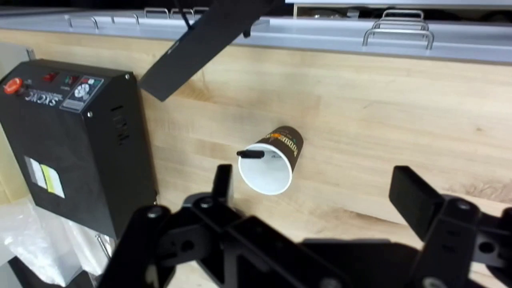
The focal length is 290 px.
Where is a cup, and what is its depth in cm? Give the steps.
Location: (269, 157)
Opposite edges: (245, 181), (302, 145)
Size in the image = √((302 − 245)² + (181 − 145)²) = 67 px
Real size ≈ 11.4 cm
Depth = focal length × real size / size in the image = 290 × 11.4 / 67 = 49.3 cm
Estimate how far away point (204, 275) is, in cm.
84.8
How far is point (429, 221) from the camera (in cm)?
12.7
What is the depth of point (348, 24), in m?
0.435
